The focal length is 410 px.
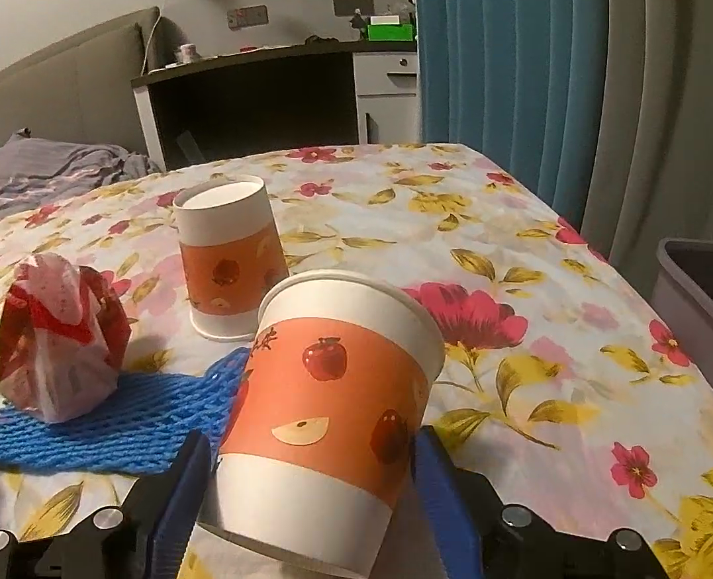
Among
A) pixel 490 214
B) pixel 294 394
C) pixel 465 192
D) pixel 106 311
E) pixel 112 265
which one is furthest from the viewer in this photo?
pixel 465 192

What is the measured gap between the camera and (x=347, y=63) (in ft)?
3.92

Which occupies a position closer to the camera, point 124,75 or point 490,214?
point 490,214

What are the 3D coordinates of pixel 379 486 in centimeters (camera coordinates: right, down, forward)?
(0.7, 4.9, 9.4)

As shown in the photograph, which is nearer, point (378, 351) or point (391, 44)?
point (378, 351)

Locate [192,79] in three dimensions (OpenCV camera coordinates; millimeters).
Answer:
(-593, -827, 1328)

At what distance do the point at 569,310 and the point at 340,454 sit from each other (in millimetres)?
218

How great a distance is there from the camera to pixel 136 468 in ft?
0.49

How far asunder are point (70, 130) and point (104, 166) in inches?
16.80

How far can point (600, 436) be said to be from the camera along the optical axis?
16.8cm

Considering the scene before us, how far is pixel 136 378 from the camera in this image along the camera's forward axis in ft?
0.65

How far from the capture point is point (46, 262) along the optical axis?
15.7 cm

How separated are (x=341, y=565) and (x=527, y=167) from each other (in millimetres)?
744

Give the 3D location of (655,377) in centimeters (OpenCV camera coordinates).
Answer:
(18.5, 4.5, 19.6)

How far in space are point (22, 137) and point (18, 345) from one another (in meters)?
1.76

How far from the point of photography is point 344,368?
0.348 feet

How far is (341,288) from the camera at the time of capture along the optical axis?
0.399 feet

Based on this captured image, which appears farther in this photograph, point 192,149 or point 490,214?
point 192,149

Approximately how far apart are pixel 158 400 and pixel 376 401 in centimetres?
13.4

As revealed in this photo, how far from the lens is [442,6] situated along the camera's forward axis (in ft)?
2.94

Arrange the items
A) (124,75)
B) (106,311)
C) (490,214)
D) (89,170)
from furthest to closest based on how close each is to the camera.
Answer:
(124,75) → (89,170) → (490,214) → (106,311)

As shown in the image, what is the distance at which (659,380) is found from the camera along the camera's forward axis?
19.4 centimetres

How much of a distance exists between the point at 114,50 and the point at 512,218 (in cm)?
165.6
